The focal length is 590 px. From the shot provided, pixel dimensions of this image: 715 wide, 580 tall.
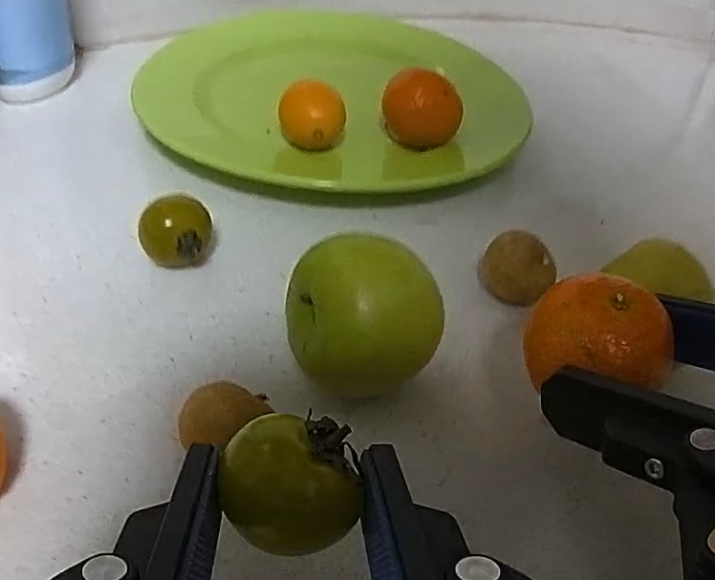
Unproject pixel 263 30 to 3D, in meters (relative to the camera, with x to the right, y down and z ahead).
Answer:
(-0.059, -0.175, 0.364)

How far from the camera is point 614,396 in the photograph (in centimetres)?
12.2

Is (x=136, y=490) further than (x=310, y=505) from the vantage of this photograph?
Yes

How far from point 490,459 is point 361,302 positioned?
67 millimetres

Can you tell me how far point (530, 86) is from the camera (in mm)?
384

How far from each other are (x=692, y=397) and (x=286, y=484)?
0.178 metres

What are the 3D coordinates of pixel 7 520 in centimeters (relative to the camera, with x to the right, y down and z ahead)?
(-10.1, 6.8, 14.0)

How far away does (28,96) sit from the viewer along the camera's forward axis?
30.8 cm

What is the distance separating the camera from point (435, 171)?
25.5 cm

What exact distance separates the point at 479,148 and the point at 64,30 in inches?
10.01

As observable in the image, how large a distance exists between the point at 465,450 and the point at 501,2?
44.1cm

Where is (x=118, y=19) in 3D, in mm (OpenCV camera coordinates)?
(-168, -199, 369)

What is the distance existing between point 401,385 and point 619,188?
0.665ft

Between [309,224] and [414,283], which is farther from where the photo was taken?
[309,224]

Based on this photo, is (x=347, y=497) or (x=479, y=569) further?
(x=347, y=497)

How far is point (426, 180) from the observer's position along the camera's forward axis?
9.65 inches

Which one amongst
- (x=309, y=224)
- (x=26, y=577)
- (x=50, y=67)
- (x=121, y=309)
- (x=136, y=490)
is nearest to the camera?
(x=26, y=577)

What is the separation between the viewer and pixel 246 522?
102mm

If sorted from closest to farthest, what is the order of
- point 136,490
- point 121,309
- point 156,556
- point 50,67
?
point 156,556 → point 136,490 → point 121,309 → point 50,67

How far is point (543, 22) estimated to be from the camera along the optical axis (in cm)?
50.3

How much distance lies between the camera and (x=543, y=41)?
0.463 meters

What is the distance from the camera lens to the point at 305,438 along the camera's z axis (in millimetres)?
107

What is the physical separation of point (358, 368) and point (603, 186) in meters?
0.208
